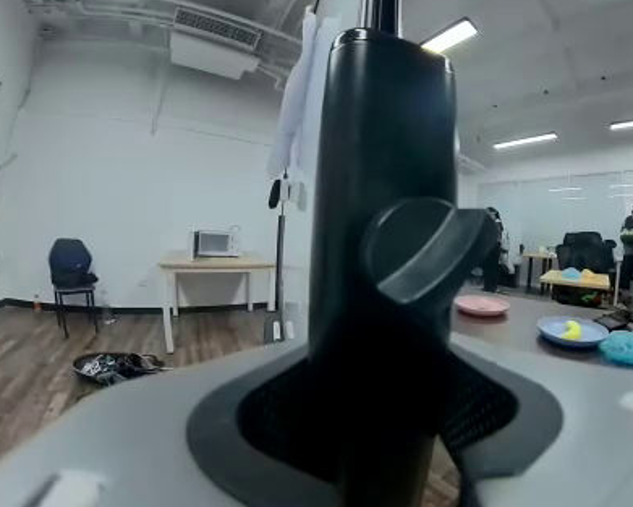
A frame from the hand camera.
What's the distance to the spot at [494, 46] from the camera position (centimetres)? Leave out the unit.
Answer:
195.0
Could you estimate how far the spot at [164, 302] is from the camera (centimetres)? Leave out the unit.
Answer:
194.6
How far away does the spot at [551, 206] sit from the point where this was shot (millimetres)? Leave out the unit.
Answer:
3407
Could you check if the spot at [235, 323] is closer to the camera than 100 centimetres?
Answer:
Nope.
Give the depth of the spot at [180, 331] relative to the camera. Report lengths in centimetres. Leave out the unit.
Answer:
236.7
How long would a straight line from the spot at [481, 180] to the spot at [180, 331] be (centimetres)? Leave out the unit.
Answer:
634.7
